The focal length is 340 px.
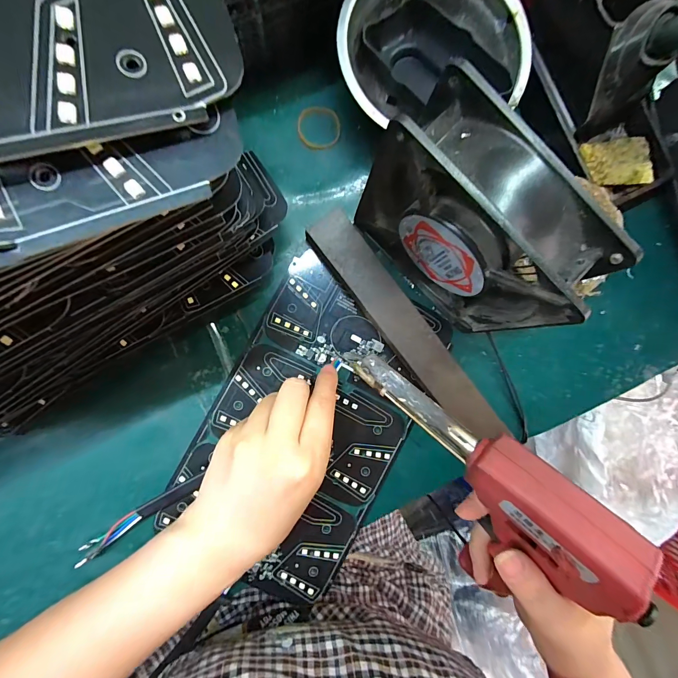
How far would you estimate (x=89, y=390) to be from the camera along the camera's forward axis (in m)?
0.239

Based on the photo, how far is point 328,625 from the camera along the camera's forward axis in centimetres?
22.5

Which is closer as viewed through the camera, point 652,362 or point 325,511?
point 325,511

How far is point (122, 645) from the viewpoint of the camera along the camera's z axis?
7.21 inches

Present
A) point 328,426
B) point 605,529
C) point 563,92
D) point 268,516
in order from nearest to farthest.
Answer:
point 605,529, point 268,516, point 328,426, point 563,92

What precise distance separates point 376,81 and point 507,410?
0.874 feet

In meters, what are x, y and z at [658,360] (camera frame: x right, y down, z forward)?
(0.257, 0.017, 0.274)

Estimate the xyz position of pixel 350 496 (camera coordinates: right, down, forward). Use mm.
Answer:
(8, 115, 251)

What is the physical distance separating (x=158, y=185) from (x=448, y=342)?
0.222 metres

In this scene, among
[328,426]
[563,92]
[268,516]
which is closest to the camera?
[268,516]

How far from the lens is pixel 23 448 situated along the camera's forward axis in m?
0.232

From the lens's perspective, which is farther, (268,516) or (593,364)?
(593,364)

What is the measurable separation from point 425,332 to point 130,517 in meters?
0.235

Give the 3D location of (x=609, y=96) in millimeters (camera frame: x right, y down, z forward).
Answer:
(178, -159, 224)

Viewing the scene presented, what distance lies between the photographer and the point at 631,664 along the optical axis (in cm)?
111.3

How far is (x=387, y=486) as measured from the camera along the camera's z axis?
0.839 ft

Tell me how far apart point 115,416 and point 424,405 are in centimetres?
21.3

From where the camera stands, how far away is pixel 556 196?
5.75 inches

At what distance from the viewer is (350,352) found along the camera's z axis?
254 mm

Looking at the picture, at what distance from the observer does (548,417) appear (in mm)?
263

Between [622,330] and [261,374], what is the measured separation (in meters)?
0.285

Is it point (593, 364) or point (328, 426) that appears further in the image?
point (593, 364)

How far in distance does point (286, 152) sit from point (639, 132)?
26.6 cm
